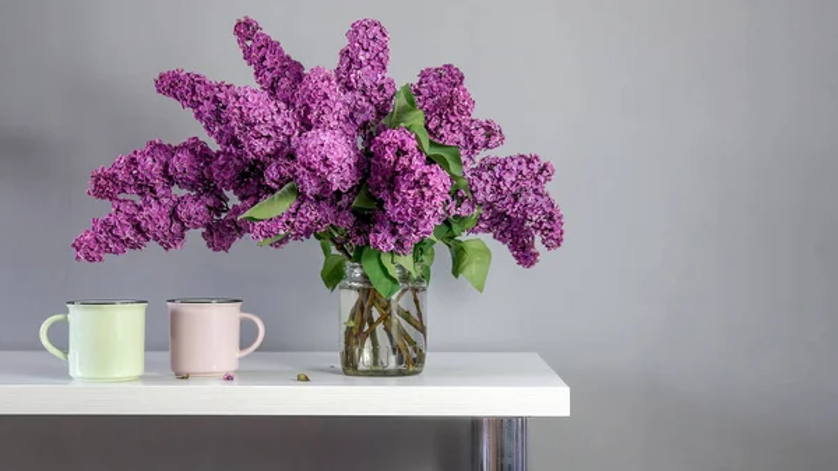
What's the distance to the dark purple flower at (404, 192) from the camera position (metres)?
Answer: roughly 1.54 meters
Find the distance between the glass jar and the camera. (in metres)
Answer: roughly 1.68 meters
How far is the pink enamel mug at (208, 336) to the glass jar at (381, 326) (metres)?
Answer: roughly 0.19 meters
What depth does the camera see the mug rim at (105, 302) at (metres)?
Answer: roughly 1.67 meters
Compute the depth of the pink enamel mug at (208, 336) in camera coordinates. (in metres)
Answer: roughly 1.69 meters
Does the lilac bouquet sit beyond the 1 meter mark from the camera? (Y/N)
Answer: Y
Distance of the green enamel mug at (102, 338) from the lens (metres)?
Answer: roughly 1.64 meters
